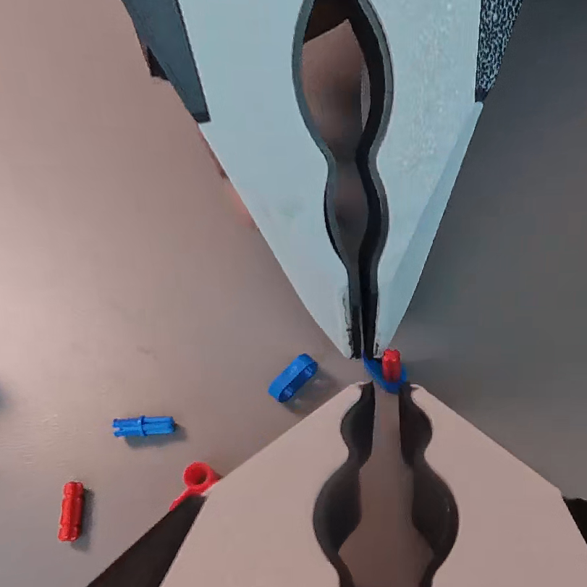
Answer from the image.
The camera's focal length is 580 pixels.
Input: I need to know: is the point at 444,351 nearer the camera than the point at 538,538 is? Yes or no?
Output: no
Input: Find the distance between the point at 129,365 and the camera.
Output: 18.0 cm
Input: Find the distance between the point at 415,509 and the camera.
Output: 10.0 cm
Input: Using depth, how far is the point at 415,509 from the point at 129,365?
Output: 10.6 cm
